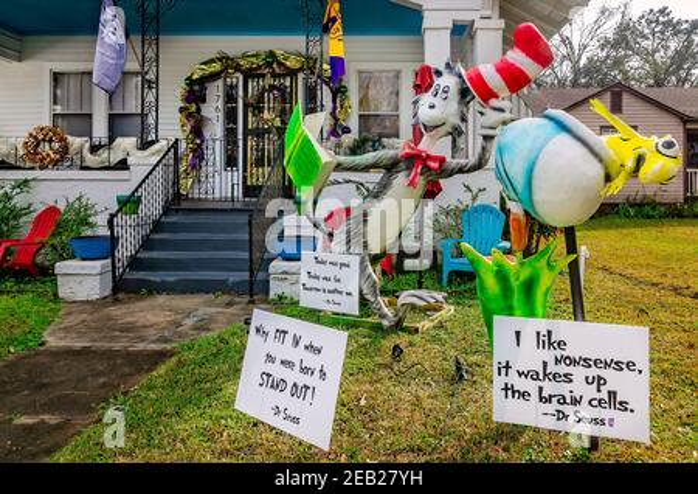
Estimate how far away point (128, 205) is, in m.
7.75
